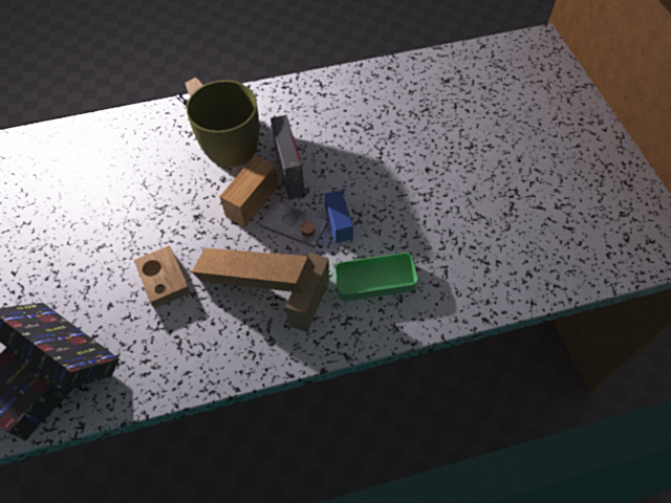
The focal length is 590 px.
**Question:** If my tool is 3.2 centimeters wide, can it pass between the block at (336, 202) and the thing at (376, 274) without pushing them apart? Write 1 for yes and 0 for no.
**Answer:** 1

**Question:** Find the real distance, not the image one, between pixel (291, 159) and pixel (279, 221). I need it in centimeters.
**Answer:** 10.6 centimeters

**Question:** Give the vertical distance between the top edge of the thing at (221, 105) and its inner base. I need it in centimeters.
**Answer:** 10.1 centimeters

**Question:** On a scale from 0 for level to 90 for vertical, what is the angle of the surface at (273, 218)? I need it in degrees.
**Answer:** 0 deg

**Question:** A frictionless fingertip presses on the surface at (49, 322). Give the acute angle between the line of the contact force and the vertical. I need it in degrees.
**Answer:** 53 deg

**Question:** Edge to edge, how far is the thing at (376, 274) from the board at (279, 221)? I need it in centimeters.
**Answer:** 5.6 centimeters

